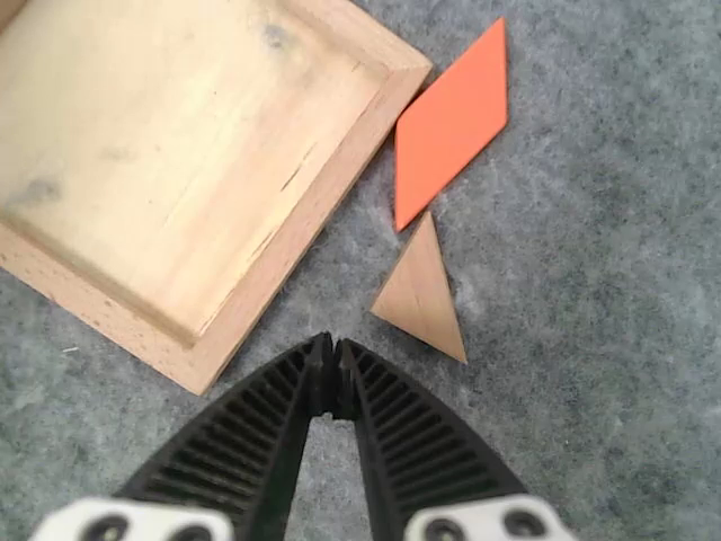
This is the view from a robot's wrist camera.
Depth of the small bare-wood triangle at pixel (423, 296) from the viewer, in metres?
0.15 metres
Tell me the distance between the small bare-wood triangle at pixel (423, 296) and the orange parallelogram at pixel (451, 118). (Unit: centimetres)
6 centimetres
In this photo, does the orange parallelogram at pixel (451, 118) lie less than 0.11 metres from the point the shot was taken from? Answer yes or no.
no
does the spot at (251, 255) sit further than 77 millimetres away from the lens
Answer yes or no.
yes
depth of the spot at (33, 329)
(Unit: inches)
6 inches
